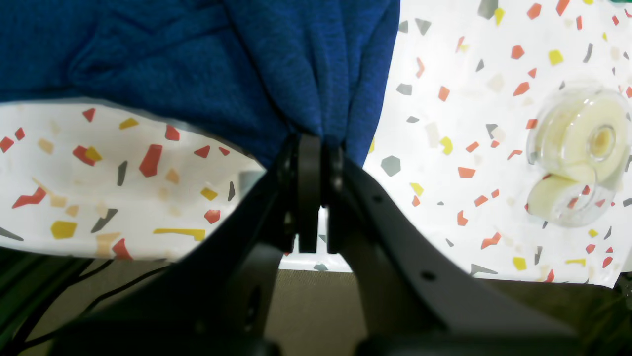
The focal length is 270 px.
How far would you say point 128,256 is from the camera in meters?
0.160

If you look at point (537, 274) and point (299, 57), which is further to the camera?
point (537, 274)

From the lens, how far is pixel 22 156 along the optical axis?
149 mm

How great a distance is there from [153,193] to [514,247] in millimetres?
271

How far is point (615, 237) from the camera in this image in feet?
0.774

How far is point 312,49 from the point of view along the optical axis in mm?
123

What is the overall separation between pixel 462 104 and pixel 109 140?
0.219 meters

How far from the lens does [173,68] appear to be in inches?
5.31

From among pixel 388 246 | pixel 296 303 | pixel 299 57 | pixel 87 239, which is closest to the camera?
pixel 388 246

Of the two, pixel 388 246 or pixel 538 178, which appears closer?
pixel 388 246

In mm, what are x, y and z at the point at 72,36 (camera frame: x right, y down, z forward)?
(-116, -68, 127)

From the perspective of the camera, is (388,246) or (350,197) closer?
(388,246)

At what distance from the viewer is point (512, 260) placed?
0.729 ft

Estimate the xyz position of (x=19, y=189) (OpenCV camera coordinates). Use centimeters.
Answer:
(-16.9, 0.6, 15.1)

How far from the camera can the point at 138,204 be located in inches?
6.46

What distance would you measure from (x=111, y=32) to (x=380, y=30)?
0.131m

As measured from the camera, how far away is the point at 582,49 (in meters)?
0.181

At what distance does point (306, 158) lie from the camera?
96mm

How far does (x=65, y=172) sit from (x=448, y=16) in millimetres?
243

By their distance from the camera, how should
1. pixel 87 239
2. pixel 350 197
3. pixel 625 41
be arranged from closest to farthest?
pixel 350 197
pixel 87 239
pixel 625 41

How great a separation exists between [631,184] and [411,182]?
20.0 centimetres

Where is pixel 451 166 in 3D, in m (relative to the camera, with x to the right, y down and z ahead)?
(0.096, -0.008, 0.192)

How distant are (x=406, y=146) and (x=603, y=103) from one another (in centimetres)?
14.0
